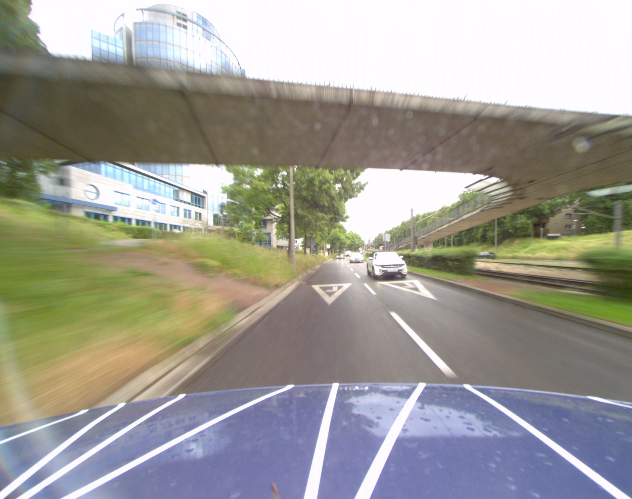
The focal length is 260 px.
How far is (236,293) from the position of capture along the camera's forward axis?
8.21 metres

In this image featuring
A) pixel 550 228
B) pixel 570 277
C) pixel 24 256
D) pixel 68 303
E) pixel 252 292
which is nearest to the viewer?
pixel 68 303

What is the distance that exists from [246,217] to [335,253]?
61.0m

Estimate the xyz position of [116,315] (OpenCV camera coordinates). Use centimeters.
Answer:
(-288, 97, 396)

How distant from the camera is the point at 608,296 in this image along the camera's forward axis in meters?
6.08

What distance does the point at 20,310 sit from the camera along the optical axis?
384 cm

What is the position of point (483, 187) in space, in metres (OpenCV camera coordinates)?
(9.05, -3.34, 13.17)

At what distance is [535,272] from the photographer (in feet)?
51.1

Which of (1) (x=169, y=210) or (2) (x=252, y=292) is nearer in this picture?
(2) (x=252, y=292)

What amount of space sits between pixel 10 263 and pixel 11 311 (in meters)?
1.20

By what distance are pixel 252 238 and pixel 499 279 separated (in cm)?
2732

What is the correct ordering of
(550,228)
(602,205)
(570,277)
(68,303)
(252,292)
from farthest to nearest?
1. (550,228)
2. (602,205)
3. (570,277)
4. (252,292)
5. (68,303)

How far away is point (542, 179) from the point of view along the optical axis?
12764 mm

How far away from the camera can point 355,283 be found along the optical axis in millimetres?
12680

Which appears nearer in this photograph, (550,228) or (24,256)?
(24,256)

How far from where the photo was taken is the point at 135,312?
173 inches

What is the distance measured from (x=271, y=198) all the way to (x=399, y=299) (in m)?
12.0

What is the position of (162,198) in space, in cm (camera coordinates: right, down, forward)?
(-2667, -887, 4759)

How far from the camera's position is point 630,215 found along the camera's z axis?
4326 centimetres

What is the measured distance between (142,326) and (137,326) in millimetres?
179

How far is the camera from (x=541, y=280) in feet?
39.5

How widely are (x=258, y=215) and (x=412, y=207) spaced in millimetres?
13938

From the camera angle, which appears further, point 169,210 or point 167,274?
point 169,210
